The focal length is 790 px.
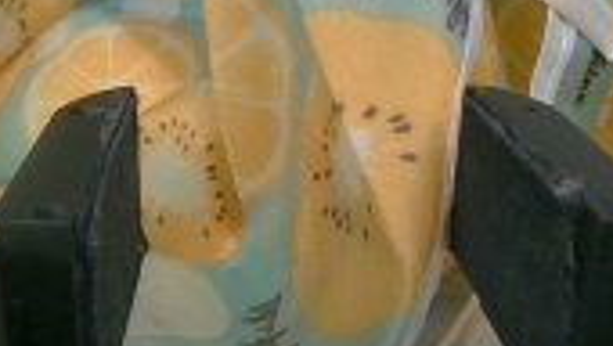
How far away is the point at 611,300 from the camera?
0.074m

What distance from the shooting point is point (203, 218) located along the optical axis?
0.147 m

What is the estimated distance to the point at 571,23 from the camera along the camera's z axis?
127 millimetres

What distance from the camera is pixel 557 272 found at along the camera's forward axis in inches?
3.00

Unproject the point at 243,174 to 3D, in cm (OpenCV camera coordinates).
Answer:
(-1.1, 0.0, 13.7)

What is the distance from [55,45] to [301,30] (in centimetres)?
9.2

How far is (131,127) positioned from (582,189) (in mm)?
57

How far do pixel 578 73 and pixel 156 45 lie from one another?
9.4 cm

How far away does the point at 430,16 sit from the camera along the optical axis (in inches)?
4.47

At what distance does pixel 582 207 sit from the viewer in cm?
7.4

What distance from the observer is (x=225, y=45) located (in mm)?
140

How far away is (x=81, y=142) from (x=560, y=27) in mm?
80

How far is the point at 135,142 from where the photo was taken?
107 millimetres

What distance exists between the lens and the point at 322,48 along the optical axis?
11.4 centimetres

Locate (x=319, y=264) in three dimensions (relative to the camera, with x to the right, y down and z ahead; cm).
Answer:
(0.2, 1.3, 11.5)

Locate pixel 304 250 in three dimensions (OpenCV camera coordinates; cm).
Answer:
(-0.1, 1.1, 11.8)

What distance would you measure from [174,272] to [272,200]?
2.3 cm
